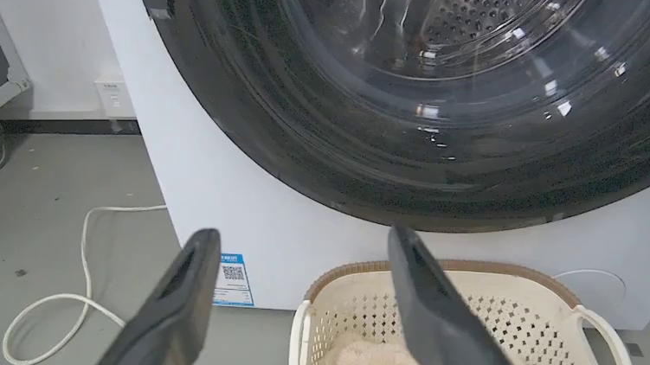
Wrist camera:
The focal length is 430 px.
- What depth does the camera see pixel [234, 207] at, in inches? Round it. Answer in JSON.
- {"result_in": 19}
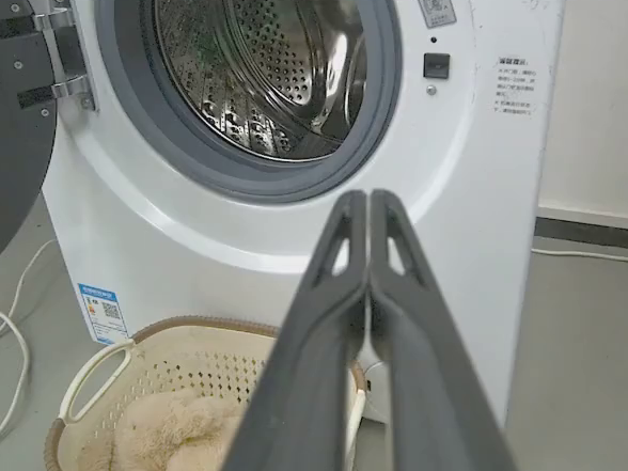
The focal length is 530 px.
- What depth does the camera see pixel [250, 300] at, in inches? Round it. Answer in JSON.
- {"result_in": 26}
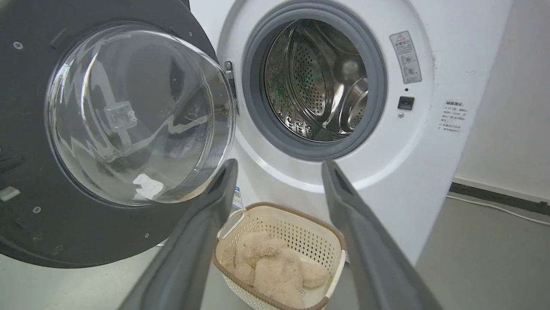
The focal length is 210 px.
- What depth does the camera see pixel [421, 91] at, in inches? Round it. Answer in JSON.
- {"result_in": 13}
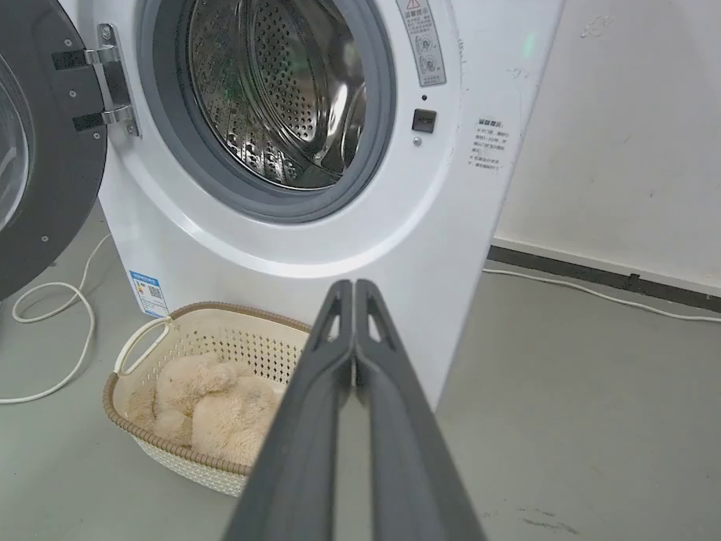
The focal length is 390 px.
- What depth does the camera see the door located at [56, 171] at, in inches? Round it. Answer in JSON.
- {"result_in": 18}
